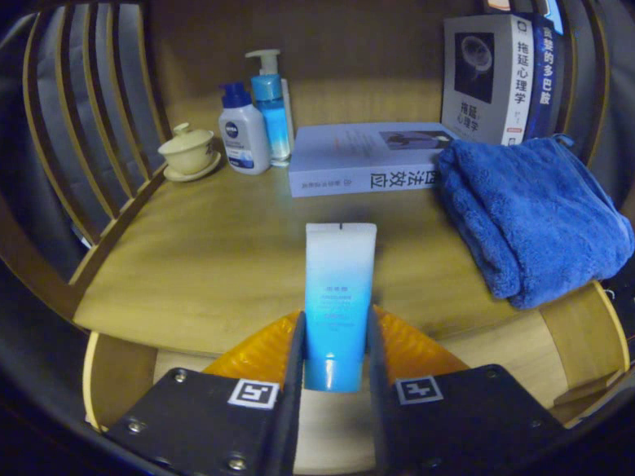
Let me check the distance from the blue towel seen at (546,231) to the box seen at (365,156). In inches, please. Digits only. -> 8.1
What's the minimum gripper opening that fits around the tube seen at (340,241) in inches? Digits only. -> 1.3
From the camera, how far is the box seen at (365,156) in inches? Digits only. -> 11.5
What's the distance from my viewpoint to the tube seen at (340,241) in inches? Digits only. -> 5.2
